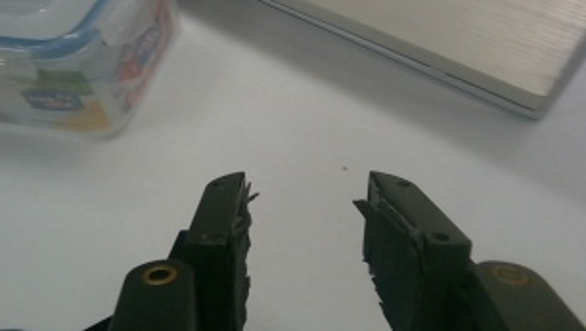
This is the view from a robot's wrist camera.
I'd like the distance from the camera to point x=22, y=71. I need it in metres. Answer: 0.181
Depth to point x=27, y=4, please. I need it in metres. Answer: 0.187
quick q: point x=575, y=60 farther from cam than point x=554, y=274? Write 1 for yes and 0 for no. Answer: 1
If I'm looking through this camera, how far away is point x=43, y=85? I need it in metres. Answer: 0.192
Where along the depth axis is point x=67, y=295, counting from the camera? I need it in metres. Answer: 0.176
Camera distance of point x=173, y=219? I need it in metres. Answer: 0.197
